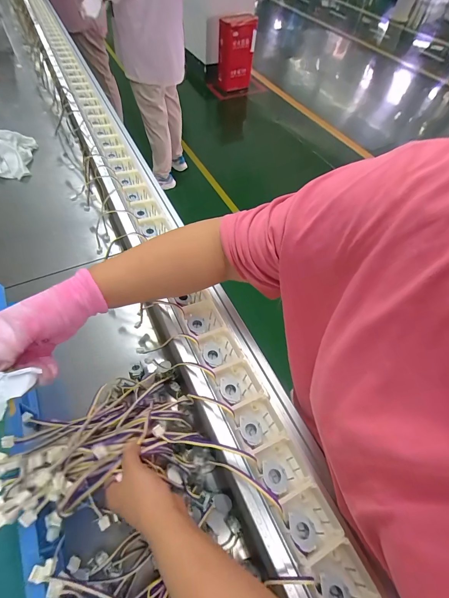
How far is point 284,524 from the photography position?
0.288m

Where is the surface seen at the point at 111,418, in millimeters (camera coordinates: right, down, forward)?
(-151, 158, 383)

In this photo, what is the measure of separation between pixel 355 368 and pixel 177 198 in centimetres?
205.8

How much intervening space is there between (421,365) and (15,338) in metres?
0.339

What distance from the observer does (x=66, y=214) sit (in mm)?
900

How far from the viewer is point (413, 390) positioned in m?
0.211

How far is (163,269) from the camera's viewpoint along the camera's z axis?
1.126 feet

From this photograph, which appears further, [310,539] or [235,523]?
[235,523]

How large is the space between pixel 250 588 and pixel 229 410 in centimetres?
14.5

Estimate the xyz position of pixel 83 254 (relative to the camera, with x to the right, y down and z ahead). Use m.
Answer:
(-0.490, -0.154, 1.008)

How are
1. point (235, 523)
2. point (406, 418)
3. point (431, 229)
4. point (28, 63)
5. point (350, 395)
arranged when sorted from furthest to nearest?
point (28, 63), point (235, 523), point (350, 395), point (406, 418), point (431, 229)

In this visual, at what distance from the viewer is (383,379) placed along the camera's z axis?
0.740ft

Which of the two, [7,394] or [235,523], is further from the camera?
[235,523]

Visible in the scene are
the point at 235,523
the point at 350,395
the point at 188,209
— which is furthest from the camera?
the point at 188,209

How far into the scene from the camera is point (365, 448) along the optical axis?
0.764 feet

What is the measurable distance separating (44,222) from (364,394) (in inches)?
38.70

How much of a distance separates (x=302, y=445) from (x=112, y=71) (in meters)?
2.588

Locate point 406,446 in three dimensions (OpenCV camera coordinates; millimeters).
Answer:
(126, 103, 209)

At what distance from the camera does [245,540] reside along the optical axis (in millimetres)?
372

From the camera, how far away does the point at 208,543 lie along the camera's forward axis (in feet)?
0.861

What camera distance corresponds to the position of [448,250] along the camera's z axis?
0.187 meters

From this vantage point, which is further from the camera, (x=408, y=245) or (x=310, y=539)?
(x=310, y=539)
